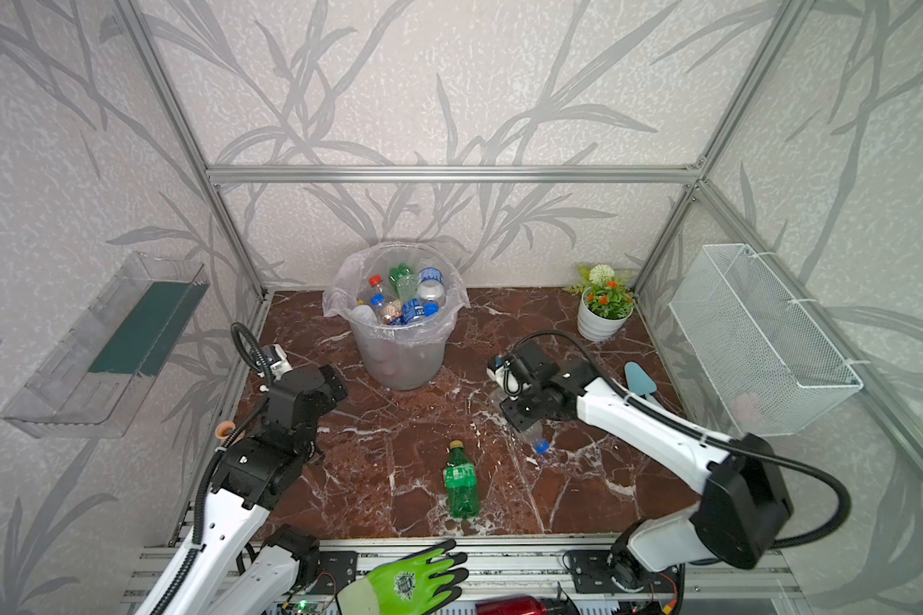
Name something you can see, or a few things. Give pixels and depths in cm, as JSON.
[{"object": "potted plant in white pot", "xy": [607, 303], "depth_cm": 98.9}]
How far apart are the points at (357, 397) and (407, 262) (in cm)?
35.8
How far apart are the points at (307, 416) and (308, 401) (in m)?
0.025
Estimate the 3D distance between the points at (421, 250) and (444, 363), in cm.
30.9
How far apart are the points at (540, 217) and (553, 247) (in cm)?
12.0
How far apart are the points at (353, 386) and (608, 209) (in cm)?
82.4
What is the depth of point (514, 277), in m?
1.250
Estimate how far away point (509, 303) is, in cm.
119.9
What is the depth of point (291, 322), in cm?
115.2
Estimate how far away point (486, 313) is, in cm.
117.5
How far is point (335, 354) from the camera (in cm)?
108.2
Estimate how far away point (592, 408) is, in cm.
55.5
